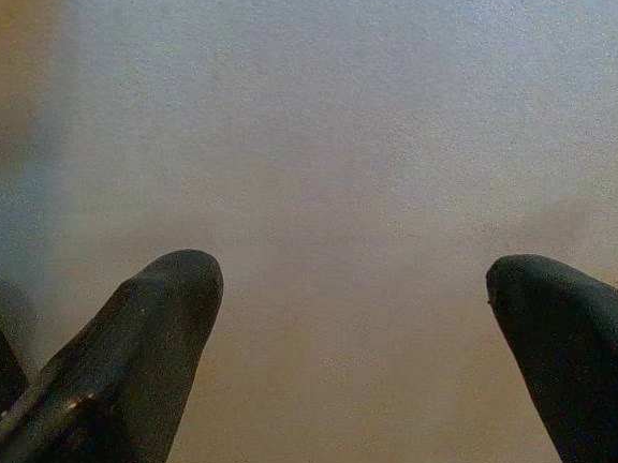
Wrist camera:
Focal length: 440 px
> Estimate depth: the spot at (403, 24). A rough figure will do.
25 centimetres
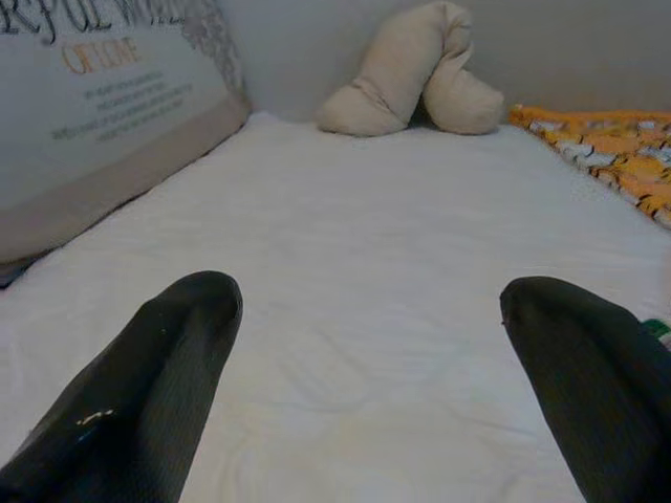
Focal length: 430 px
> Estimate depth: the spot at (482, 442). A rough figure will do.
30 centimetres
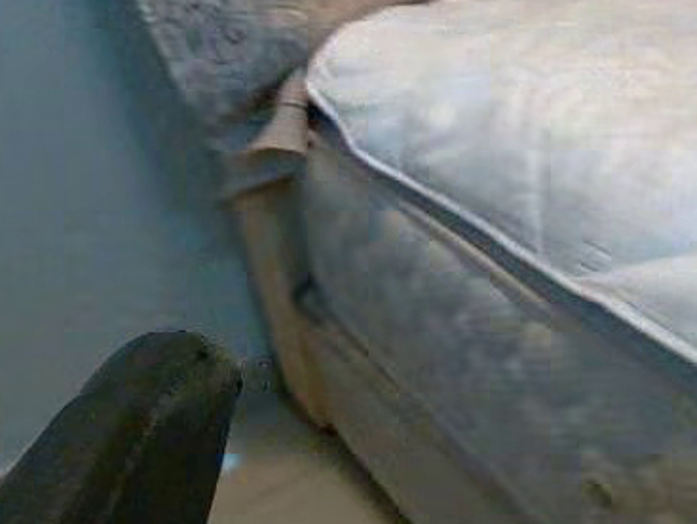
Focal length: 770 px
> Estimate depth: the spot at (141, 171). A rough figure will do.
99 centimetres
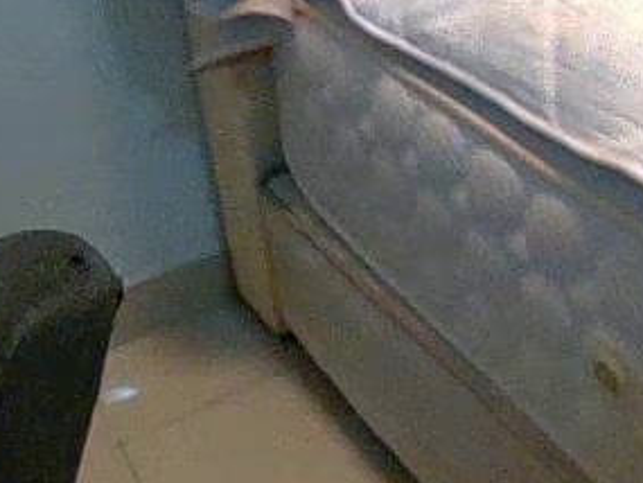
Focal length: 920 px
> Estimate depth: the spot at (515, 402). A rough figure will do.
71 centimetres
